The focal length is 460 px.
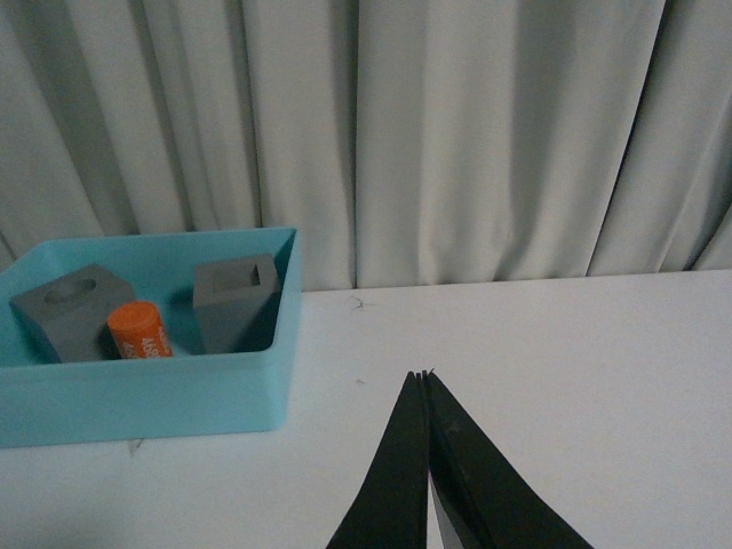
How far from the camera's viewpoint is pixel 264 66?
450 mm

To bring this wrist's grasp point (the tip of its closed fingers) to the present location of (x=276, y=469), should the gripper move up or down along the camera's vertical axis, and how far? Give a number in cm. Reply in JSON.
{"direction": "down", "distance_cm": 14.3}

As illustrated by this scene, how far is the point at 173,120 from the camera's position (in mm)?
486

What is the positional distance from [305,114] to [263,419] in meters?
0.31

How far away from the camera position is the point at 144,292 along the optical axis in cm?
59.6

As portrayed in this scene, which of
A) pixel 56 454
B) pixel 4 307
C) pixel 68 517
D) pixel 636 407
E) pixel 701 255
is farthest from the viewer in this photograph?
pixel 701 255

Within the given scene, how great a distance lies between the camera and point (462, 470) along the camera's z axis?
0.228ft

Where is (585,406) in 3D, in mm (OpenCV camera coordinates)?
(216, 125, 448)

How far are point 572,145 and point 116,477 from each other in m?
0.57

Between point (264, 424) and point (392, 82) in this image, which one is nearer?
point (264, 424)

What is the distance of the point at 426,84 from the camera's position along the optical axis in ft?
1.50

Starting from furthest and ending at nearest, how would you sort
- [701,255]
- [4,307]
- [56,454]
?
[701,255] > [4,307] > [56,454]

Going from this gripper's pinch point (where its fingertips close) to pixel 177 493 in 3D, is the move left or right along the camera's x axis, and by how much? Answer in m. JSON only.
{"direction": "left", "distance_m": 0.166}

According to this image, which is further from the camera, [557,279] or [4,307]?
[557,279]

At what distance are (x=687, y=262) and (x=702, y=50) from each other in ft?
1.00

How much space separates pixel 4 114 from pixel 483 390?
576 millimetres

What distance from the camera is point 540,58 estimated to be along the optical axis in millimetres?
467

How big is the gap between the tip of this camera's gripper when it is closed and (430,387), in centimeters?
1.1

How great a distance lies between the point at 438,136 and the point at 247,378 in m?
0.32

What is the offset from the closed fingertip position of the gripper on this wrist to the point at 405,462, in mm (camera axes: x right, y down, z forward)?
(-2, 6, -29)

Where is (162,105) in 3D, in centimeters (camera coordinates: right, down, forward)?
(-22.1, -18.9, 49.1)

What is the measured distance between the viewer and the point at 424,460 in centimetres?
7.3

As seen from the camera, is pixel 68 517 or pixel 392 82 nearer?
pixel 68 517

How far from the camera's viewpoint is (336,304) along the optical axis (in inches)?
23.72

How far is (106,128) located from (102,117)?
1.3 cm

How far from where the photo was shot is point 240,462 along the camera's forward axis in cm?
40.2

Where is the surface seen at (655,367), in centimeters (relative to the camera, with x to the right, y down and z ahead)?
(31.3, 9.5, 48.9)
